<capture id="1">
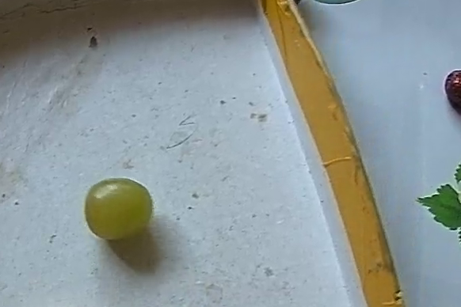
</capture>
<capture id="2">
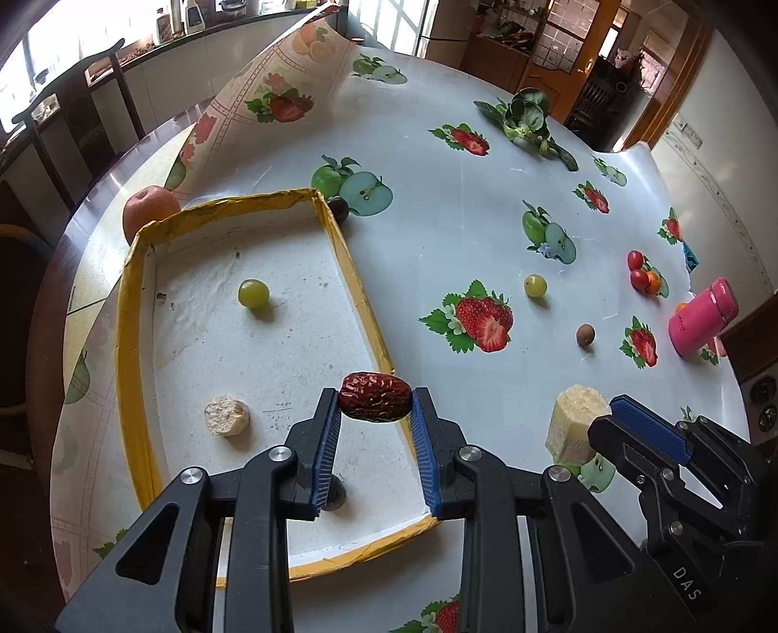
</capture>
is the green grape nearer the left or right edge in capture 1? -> left
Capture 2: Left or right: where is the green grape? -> left
